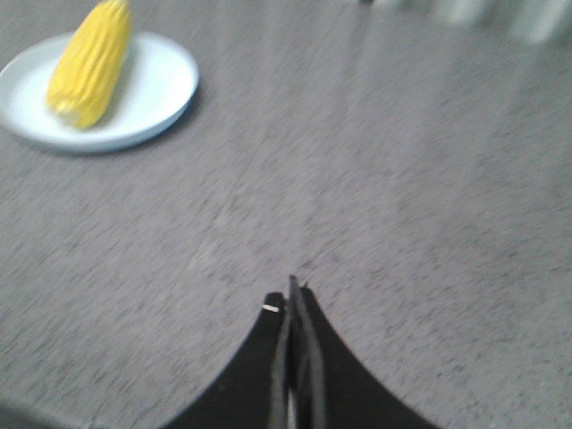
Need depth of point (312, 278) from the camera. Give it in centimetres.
~32.5 centimeters
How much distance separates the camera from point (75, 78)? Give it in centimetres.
~39.0 centimeters
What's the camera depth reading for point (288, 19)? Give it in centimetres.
~61.8 centimeters
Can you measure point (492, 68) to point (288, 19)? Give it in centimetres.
~27.9 centimeters
